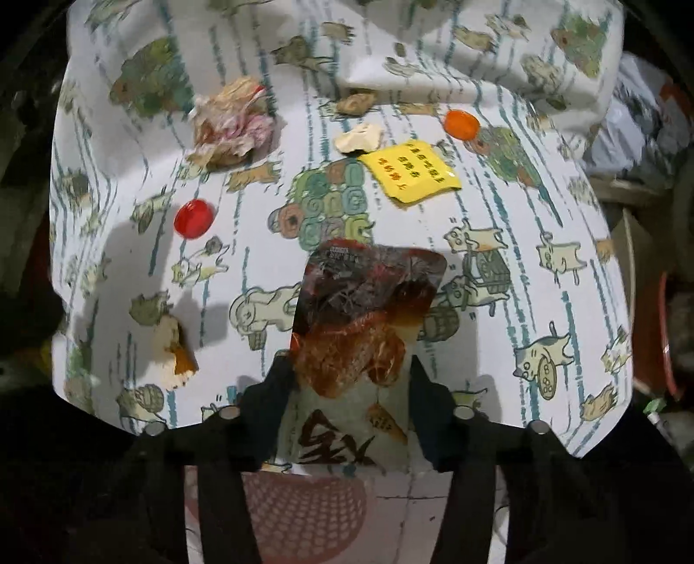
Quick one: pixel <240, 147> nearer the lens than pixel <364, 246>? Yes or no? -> no
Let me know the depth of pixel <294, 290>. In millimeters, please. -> The camera sees pixel <294, 290> at a depth of 146 mm.
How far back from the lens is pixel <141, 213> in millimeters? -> Pixel <141, 213> is at a depth of 176 mm.
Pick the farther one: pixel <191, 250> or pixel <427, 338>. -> Between pixel <191, 250> and pixel <427, 338>, the greater distance from the camera belongs to pixel <191, 250>.
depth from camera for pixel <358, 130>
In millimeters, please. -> Along the camera's viewing axis, pixel <358, 130> is 179 mm out.
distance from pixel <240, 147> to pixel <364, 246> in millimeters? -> Taking depth into account, pixel <240, 147> and pixel <364, 246> are 120 mm apart.
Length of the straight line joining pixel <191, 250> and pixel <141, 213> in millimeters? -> Between pixel <191, 250> and pixel <141, 213>, the distance is 87 mm.
